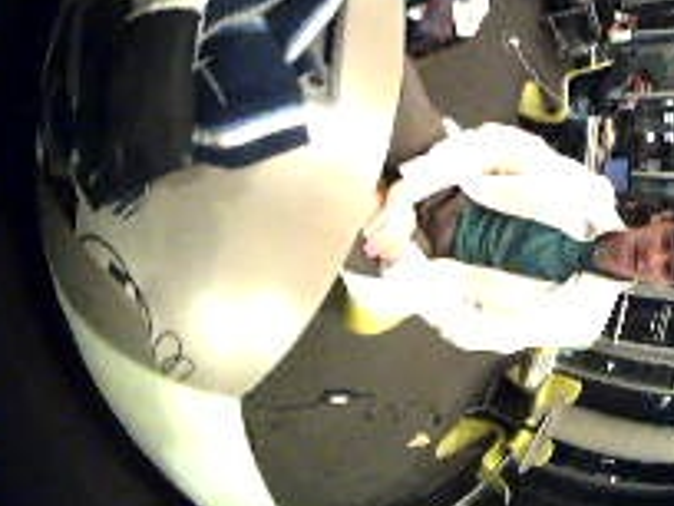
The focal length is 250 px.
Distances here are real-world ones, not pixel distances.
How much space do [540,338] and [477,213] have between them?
1.171 ft

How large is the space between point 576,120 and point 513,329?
1745 millimetres

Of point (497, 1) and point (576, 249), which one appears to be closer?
point (576, 249)

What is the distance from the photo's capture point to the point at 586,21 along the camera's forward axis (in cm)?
96.0

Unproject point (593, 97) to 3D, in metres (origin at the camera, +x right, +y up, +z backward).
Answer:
(1.801, 1.065, -0.883)

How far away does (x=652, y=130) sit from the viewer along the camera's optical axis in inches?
57.15

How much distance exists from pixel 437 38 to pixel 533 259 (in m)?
0.611

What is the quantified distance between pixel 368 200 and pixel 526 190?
1.327ft

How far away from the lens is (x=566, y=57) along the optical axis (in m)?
1.478

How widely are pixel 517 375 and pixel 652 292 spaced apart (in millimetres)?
1881

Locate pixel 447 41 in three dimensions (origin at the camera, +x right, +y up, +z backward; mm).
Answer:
(233, 551, -460)

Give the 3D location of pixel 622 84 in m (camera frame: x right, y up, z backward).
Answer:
(1.938, 1.101, -0.637)

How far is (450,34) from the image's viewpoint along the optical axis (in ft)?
1.375

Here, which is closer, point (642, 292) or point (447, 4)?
point (447, 4)

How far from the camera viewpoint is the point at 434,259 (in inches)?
23.50

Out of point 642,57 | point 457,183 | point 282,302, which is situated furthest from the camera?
point 642,57

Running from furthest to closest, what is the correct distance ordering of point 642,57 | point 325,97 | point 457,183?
point 642,57 > point 457,183 > point 325,97

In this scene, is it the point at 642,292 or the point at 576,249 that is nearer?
the point at 576,249

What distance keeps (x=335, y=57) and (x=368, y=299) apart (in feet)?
1.971

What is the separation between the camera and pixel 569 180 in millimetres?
381

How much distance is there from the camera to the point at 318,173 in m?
0.301

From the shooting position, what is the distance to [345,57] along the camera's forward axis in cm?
25.8

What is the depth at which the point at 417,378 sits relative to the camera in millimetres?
1687
